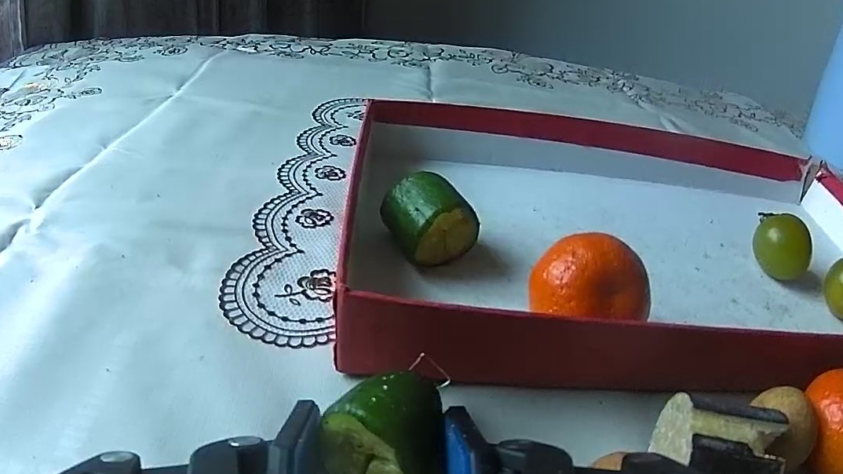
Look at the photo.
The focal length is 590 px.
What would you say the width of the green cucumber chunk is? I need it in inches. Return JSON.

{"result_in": 1.3}

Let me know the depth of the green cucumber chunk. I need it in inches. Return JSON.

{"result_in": 9.0}

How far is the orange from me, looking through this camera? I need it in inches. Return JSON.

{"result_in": 7.2}

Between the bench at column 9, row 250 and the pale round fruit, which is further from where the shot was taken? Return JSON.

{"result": "bench"}

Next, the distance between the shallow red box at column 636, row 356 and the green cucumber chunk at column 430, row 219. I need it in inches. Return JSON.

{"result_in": 3.8}

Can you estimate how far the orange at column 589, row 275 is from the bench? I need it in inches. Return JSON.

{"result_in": 9.8}

